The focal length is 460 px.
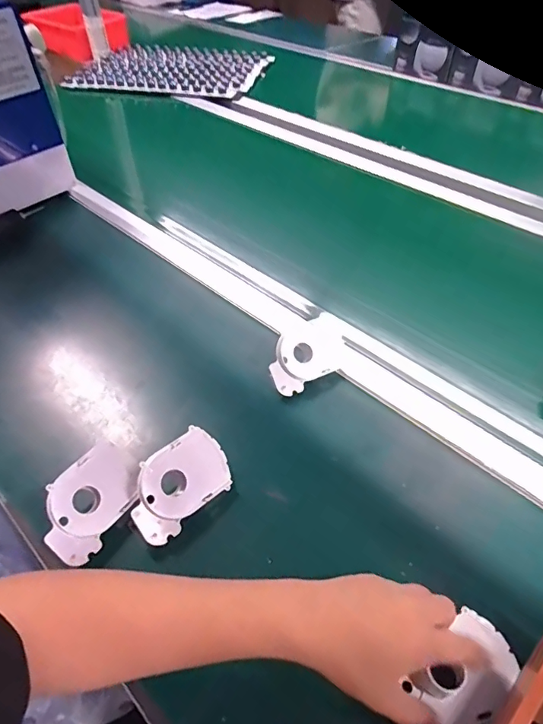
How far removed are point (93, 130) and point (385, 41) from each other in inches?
43.00

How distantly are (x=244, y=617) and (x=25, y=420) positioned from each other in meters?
0.347

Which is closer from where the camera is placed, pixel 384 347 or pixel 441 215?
pixel 384 347

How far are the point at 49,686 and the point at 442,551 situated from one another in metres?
0.314

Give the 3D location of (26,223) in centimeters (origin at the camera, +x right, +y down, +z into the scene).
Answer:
(-39.8, -22.6, 75.4)

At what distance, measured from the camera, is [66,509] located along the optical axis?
406 millimetres

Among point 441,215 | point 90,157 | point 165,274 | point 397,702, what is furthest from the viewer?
point 441,215

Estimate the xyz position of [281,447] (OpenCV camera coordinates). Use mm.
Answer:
(11, 90, 485)

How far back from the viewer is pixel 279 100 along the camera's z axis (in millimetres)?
1884

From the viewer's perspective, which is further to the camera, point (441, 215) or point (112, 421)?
point (441, 215)

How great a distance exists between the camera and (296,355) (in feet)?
1.759

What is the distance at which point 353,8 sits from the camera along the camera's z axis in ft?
5.456

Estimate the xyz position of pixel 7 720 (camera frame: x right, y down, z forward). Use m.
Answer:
(-0.160, 0.217, 0.280)

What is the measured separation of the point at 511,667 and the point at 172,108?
1.244 m

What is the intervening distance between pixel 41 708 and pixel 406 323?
5.973 feet

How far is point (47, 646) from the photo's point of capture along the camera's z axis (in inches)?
11.52

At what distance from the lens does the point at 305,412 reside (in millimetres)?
511

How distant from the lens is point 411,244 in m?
1.844

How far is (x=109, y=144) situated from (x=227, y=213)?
444 millimetres

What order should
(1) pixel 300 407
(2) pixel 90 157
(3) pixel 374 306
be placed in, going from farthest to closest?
(3) pixel 374 306, (2) pixel 90 157, (1) pixel 300 407

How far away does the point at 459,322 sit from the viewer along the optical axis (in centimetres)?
195.1

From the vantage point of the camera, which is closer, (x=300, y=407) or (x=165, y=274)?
(x=300, y=407)

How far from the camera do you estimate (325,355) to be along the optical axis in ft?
1.769
